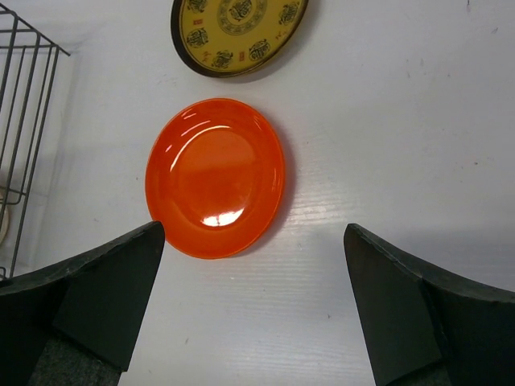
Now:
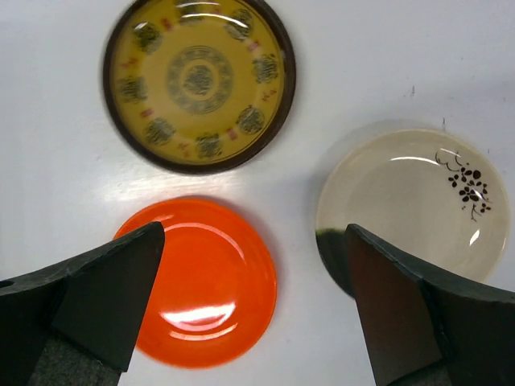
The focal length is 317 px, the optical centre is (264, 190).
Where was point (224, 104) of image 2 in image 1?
[253, 31]
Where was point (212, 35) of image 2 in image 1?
out of view
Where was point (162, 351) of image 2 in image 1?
[183, 242]
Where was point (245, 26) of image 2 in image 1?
out of view
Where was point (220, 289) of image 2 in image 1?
[237, 189]
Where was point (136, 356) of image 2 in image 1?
[165, 252]
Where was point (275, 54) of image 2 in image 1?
out of view
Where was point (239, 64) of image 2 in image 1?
out of view
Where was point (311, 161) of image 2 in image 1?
[323, 69]
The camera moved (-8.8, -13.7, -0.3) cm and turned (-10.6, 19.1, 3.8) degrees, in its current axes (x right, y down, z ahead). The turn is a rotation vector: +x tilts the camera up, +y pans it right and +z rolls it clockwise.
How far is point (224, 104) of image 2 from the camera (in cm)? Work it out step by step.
Same point in image 1: (253, 31)
Lens distortion: small
Without the rotation = (253, 31) rotated by (10.6, -19.1, -3.8) degrees = (117, -64)
Shift in y = -64 - 104 = -168 px
Pixels from centre = -64 - 190 = -254 px
Depth = (focal length * move down - pixels from centre * move ahead) / shift = (317 * (-13.7) - (-254) * (-0.3)) / (-168) = (-4342.9 - 76.2) / (-168) = -4419.1 / (-168) = 26.3 cm
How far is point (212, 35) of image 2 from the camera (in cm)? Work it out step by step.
Same point in image 1: out of view, so can't triangulate
Depth by eye ~ 25.5 cm
